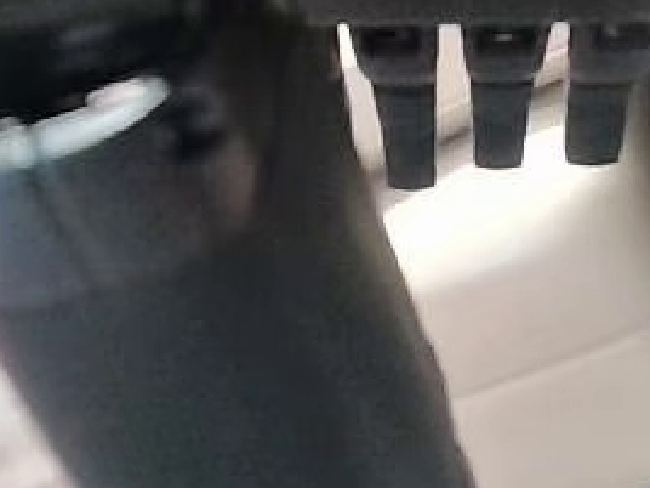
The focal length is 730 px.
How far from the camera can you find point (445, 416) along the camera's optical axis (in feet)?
0.288

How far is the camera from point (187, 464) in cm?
7.1

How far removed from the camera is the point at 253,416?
0.069 metres

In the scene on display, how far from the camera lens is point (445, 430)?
0.286 feet

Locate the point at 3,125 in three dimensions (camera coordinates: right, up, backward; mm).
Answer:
(-25, 10, -62)

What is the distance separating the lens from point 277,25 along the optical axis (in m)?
0.063

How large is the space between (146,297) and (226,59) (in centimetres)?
2.0

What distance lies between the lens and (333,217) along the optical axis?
6.8cm

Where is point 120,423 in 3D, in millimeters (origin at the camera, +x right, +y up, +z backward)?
(-18, -16, -69)

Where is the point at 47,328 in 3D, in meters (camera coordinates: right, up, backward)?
(-0.022, -0.007, -0.064)

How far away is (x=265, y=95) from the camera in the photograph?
0.062 metres

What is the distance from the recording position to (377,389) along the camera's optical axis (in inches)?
2.95

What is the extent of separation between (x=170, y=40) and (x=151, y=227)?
0.014 metres

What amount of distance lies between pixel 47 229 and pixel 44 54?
0.014m

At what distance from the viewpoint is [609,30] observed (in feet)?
0.316
